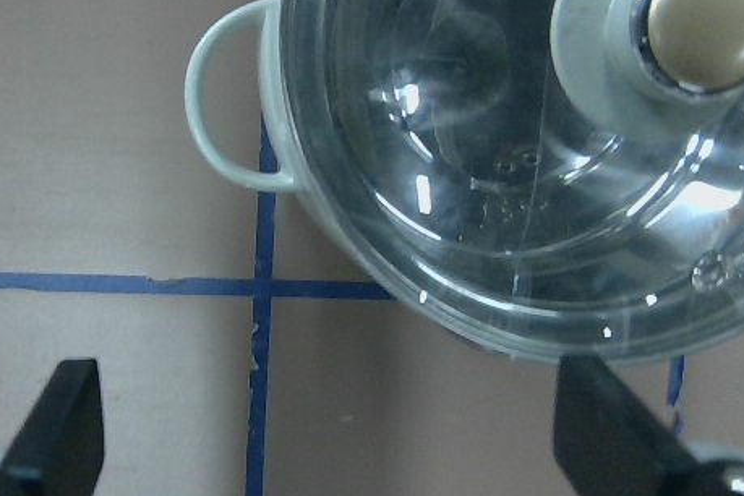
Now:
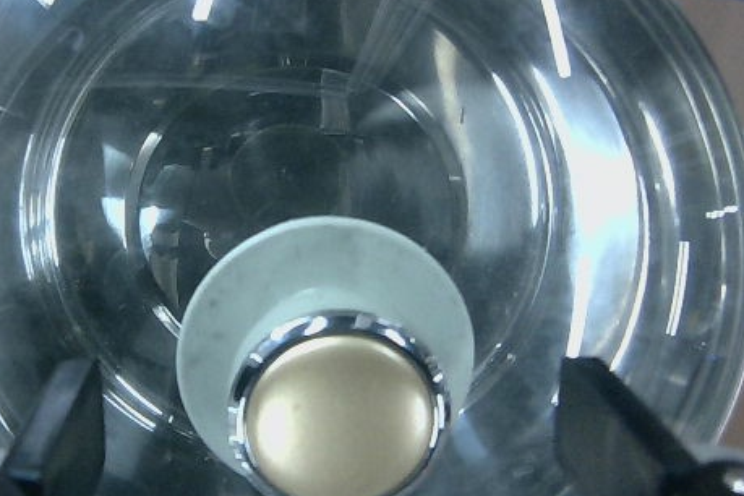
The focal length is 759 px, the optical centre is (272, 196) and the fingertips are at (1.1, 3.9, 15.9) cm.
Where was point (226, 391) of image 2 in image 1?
[599, 42]
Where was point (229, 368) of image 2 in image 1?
[596, 29]
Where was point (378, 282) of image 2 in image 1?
out of view
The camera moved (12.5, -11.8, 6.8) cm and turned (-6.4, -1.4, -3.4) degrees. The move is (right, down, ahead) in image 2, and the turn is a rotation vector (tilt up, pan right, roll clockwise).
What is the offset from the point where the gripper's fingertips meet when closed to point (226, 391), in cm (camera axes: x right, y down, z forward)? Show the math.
In image 1: (599, 42)
Lens distortion: small
With the camera's turn undone = (599, 42) rotated by (6.4, 1.4, 3.4) degrees = (642, -30)
Disparity in y = -30 − 391 = -421 px
Pixels from centre = -30 − 196 = -226 px
Depth = (focal length × move down − pixels from centre × move ahead) / disparity = (759 × (-11.8) − (-226) × 6.8) / (-421) = (-8956.2 − (-1536.8)) / (-421) = -7419.4 / (-421) = 17.6 cm
Right of the camera = (x − centre x) × depth / focal length = (226 − 272) × 17.6 / 759 = -1.1 cm
Down from the camera = (y − centre y) × depth / focal length = (391 − 196) × 17.6 / 759 = 4.5 cm
Offset = (right, down, depth) − fingertips = (-1.1, 4.5, 17.6) − (1.1, 3.9, 15.9) = (-2.2, 0.6, 1.7) cm
If I closed now, would that point be between the fingertips? maybe
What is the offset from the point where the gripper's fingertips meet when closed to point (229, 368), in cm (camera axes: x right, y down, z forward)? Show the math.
In image 1: (596, 29)
Lens distortion: small
With the camera's turn undone = (596, 29) rotated by (6.4, 1.4, 3.4) degrees = (641, -44)
Disparity in x = 641 − 229 = 412 px
Pixels from centre = 641 − 272 = 369 px
Depth = (focal length × move right − pixels from centre × move ahead) / disparity = (759 × 12.5 − 369 × 6.8) / 412 = (9487.5 − 2509.2) / 412 = 6978.3 / 412 = 16.9 cm
Right of the camera = (x − centre x) × depth / focal length = (229 − 272) × 16.9 / 759 = -1.0 cm
Down from the camera = (y − centre y) × depth / focal length = (368 − 196) × 16.9 / 759 = 3.8 cm
Offset = (right, down, depth) − fingertips = (-1.0, 3.8, 16.9) − (1.1, 3.9, 15.9) = (-2.1, -0.1, 1.0) cm
If I closed now, would that point be between the fingertips? maybe
